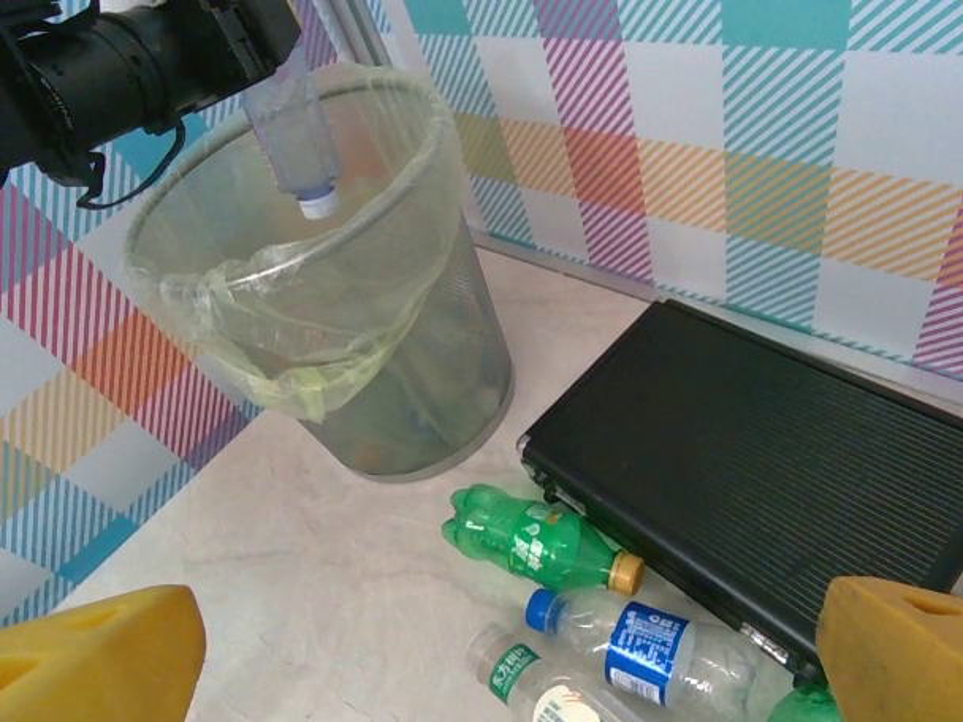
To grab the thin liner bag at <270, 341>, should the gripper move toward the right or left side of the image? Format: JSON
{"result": "left"}
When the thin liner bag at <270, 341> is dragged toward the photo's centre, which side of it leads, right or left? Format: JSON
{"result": "right"}
